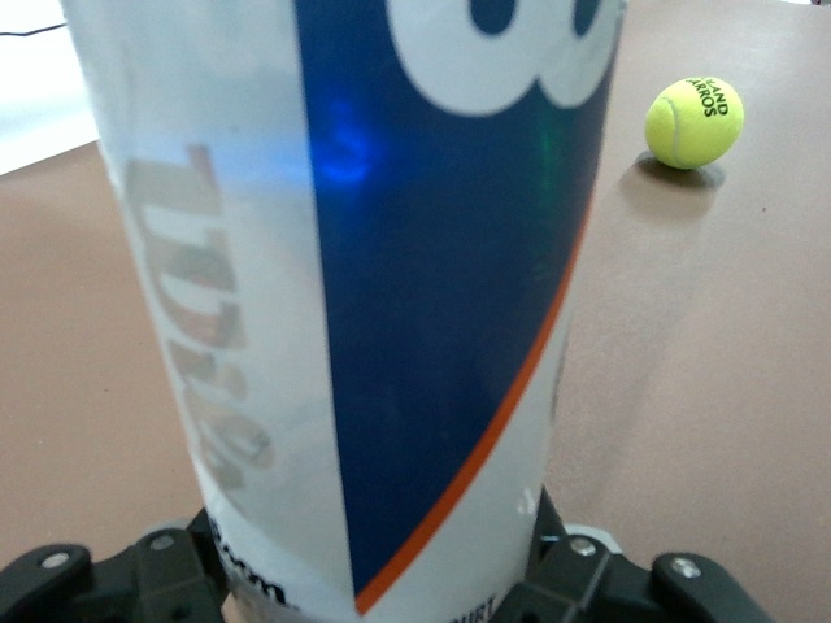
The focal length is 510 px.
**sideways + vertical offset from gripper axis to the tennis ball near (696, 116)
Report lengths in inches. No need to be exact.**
It's 8 in to the right and 7 in up in the gripper's frame.

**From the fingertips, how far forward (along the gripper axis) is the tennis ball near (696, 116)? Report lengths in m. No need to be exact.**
Estimated 0.22 m.

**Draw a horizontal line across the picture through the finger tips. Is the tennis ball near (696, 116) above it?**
Yes.

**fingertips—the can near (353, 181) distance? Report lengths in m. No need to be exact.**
The gap is 0.13 m.

